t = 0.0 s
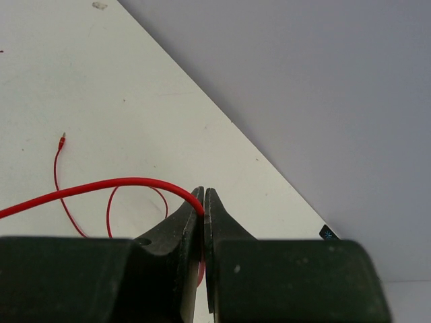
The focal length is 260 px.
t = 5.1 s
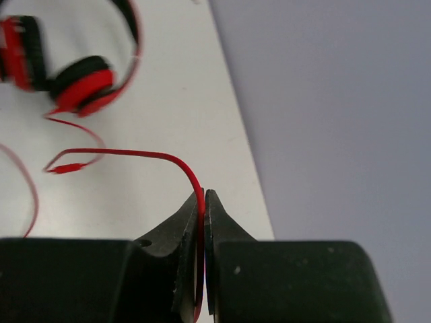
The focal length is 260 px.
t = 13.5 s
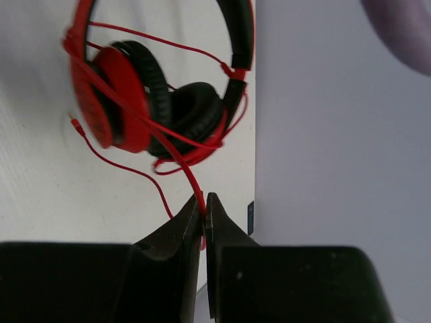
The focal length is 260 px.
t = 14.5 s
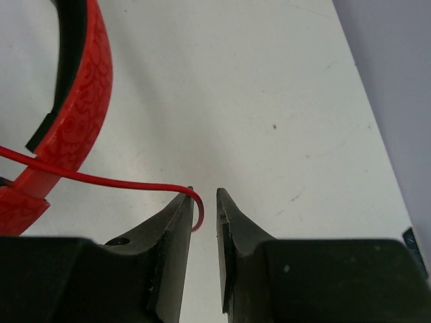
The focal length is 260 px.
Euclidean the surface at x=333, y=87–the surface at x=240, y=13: 199 mm.
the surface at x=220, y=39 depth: 374 mm.
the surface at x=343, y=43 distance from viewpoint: 466 mm.
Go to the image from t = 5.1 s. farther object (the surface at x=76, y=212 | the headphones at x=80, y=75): The surface at x=76, y=212.
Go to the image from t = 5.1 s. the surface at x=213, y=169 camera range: 650 mm.
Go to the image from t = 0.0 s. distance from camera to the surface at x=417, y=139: 380 mm.
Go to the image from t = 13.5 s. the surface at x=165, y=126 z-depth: 201 mm.
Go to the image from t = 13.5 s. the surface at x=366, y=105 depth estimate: 488 mm.
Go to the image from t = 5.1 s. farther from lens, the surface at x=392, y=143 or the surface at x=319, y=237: The surface at x=319, y=237.
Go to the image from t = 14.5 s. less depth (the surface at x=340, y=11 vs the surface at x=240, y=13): The surface at x=240, y=13.
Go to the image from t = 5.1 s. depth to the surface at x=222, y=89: 725 mm.
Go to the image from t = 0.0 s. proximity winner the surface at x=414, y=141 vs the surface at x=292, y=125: The surface at x=414, y=141.
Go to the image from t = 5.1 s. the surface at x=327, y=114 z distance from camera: 566 mm.
